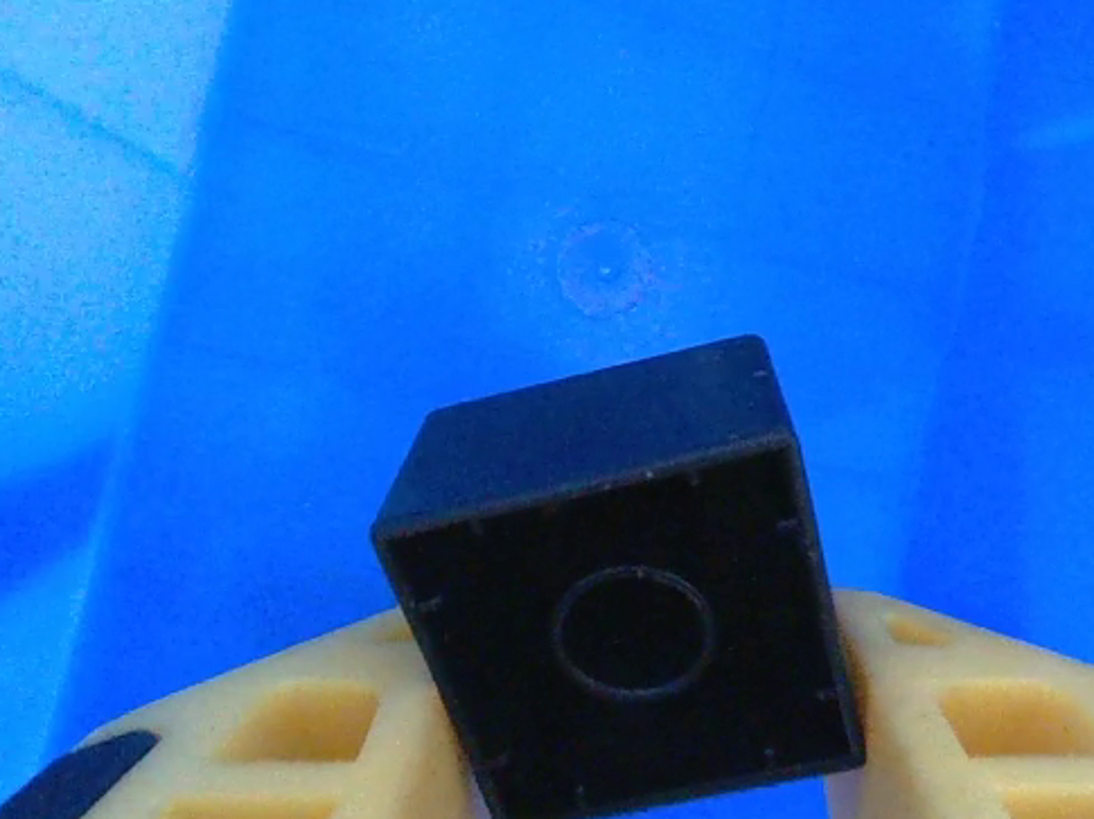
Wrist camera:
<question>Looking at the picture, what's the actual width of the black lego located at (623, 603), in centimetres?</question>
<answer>3.2 centimetres or so.</answer>
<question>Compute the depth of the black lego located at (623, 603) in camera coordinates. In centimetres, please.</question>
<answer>6.9 centimetres, roughly.</answer>
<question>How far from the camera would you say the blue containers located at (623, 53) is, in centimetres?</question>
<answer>It's roughly 14.5 centimetres from the lens.</answer>
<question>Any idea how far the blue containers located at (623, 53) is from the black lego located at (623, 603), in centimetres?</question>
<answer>I'd say 9.9 centimetres.</answer>
